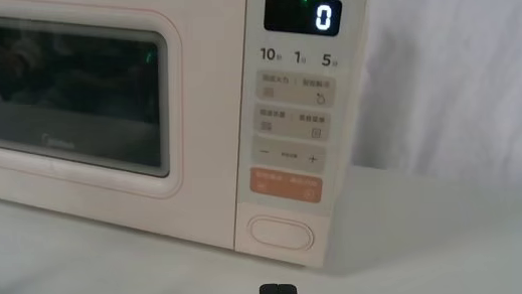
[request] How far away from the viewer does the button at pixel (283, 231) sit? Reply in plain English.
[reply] Seen from the camera, the button at pixel (283, 231) lies at a depth of 339 millimetres.
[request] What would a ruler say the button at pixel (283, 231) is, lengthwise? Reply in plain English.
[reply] The longest measurement of the button at pixel (283, 231) is around 57 millimetres.
